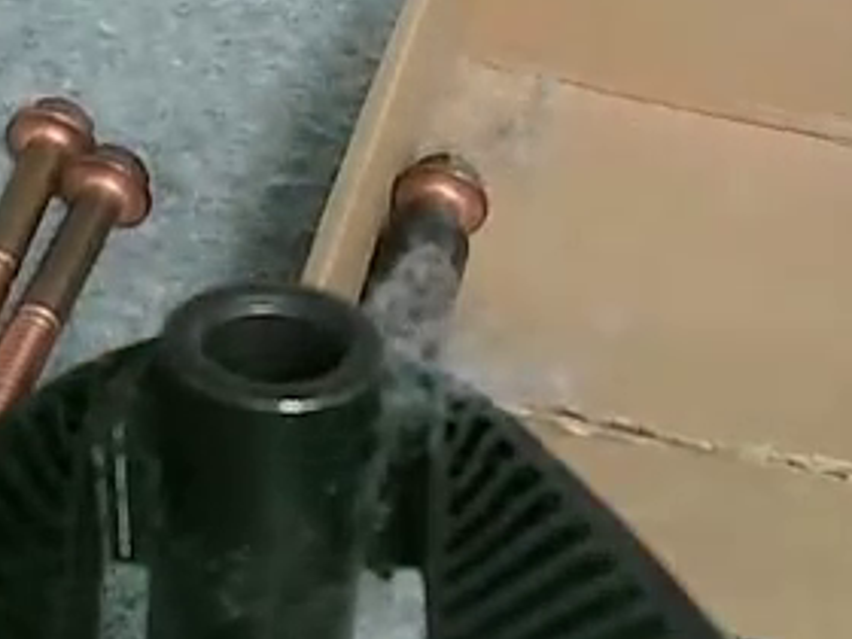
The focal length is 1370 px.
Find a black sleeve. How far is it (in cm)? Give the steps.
Position in the image: (266, 457)
Edge pixels: (99, 482), (378, 533)
Apparent size = sqrt((378 - 99)^2 + (533 - 482)^2) = 284 px
Real size: about 2.4 cm
Depth = focal length * real size / apparent size = 1370 * 2.4 / 284 = 11.6 cm
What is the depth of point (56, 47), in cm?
35.1
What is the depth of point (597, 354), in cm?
28.5
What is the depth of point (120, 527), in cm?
11.3
